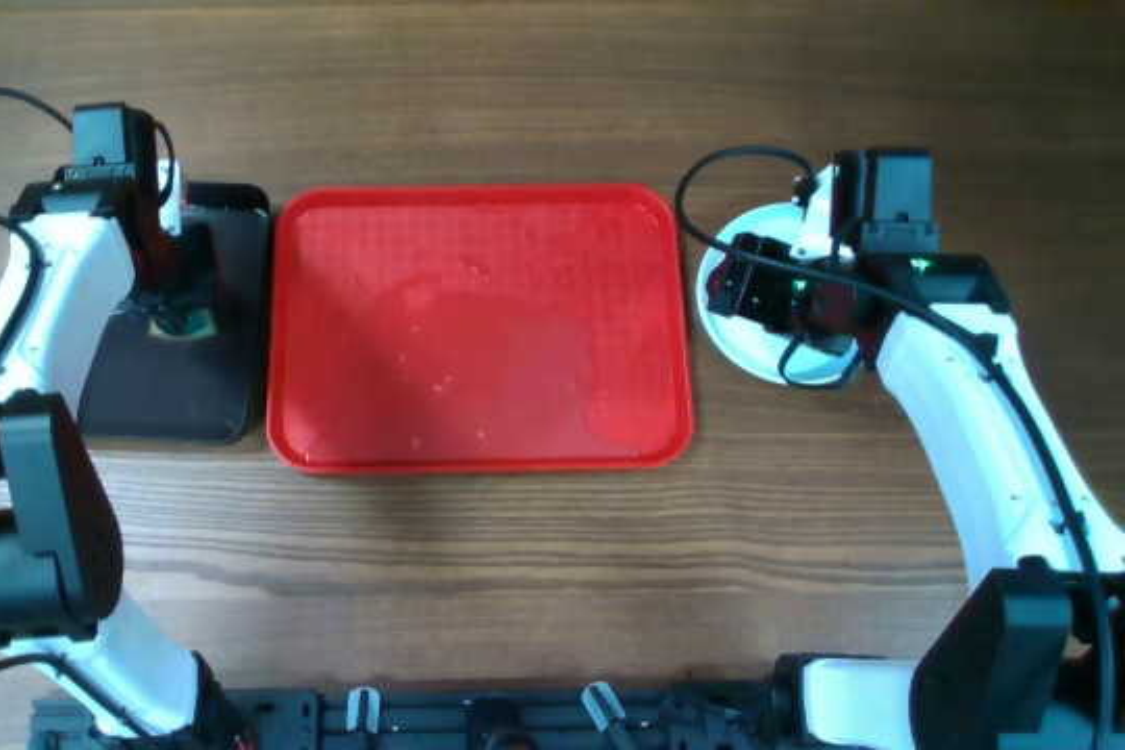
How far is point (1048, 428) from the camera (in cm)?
48.3
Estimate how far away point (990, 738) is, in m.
0.43
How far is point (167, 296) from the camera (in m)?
0.79
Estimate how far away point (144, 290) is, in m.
0.75
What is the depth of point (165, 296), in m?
0.78
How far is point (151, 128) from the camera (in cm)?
72.0
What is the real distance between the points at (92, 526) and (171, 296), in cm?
34.3
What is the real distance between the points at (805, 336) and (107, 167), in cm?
54.0
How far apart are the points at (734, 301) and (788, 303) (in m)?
0.04
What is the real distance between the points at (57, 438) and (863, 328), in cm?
46.7
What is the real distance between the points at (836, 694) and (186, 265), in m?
0.59
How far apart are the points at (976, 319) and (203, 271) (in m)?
0.57
